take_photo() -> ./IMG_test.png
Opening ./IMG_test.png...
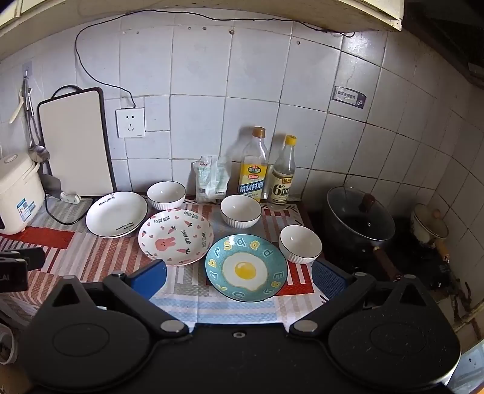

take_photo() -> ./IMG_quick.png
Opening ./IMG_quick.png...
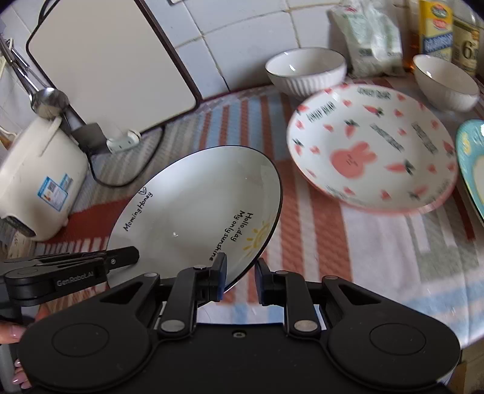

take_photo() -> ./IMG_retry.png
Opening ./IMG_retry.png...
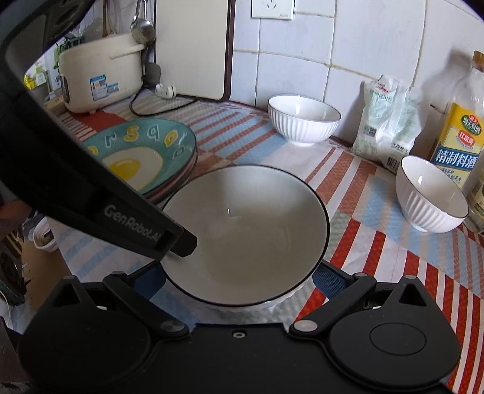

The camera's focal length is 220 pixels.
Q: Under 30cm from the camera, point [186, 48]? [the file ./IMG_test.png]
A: no
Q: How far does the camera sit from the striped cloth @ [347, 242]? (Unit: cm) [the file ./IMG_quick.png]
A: 18.9cm
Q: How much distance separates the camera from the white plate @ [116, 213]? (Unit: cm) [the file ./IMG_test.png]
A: 63.1cm
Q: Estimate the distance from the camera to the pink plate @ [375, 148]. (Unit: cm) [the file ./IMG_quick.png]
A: 22.0cm
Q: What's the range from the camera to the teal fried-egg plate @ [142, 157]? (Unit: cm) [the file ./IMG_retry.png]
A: 27.2cm
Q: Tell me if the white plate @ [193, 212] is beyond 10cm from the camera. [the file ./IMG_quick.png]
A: yes
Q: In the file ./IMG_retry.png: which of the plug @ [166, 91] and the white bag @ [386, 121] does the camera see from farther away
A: the plug
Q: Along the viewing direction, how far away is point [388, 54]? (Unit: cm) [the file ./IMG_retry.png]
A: 23.2cm
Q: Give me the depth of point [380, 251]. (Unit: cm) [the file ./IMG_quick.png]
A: 17.2cm
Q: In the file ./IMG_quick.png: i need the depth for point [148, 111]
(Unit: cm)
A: 38.0cm
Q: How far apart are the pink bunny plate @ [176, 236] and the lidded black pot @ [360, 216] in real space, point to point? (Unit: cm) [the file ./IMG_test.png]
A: 54.2cm
